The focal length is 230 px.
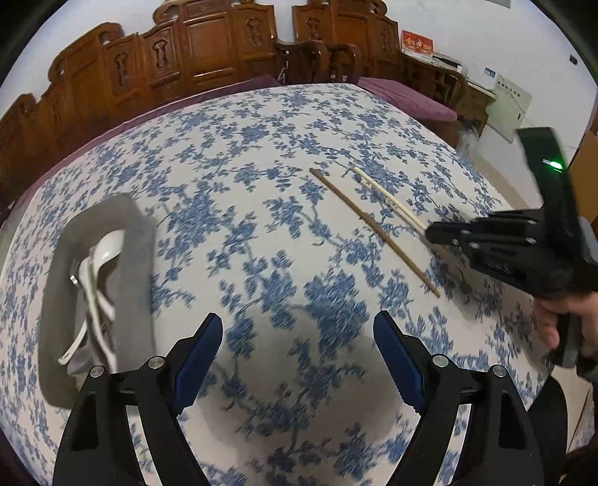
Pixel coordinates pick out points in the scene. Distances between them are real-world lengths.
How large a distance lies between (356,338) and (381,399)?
54 millimetres

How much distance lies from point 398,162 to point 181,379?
1.158ft

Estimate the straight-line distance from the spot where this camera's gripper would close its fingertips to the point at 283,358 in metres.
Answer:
0.05

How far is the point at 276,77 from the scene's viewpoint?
911mm

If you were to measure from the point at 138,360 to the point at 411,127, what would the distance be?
56.1 cm

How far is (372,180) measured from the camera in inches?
10.32

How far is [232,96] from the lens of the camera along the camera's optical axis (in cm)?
47.4

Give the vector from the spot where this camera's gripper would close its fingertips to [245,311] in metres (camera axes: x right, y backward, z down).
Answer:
(-0.042, -0.048, 0.012)

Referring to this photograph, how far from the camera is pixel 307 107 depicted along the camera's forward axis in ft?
1.34

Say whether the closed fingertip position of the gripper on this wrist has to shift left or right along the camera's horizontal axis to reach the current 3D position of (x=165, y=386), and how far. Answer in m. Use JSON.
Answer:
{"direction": "left", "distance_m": 0.047}

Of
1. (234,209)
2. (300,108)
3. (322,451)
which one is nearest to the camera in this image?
(322,451)

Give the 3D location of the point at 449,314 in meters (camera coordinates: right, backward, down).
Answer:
(0.140, -0.174, 0.055)

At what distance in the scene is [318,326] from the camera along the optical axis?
17.3 centimetres

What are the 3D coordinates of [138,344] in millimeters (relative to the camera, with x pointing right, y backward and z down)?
(-121, -133, 68)

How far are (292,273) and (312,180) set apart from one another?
0.13 meters

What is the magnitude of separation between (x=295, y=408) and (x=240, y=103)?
560mm

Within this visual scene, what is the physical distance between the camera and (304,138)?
32.9cm

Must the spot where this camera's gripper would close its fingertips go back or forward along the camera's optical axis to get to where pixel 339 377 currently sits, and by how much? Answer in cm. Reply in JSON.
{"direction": "forward", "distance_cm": 2.0}

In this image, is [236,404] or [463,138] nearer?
[236,404]

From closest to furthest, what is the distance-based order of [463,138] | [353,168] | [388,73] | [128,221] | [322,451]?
[322,451] < [128,221] < [353,168] < [388,73] < [463,138]

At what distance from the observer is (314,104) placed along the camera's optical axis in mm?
424

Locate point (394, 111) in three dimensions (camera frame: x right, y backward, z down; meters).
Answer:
(0.227, -0.431, -0.335)

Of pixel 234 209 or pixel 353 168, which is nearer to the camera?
pixel 234 209

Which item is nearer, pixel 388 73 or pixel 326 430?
pixel 326 430

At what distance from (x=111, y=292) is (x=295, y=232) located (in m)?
0.21

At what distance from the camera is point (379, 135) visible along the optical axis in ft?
1.14

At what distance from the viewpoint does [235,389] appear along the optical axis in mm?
144
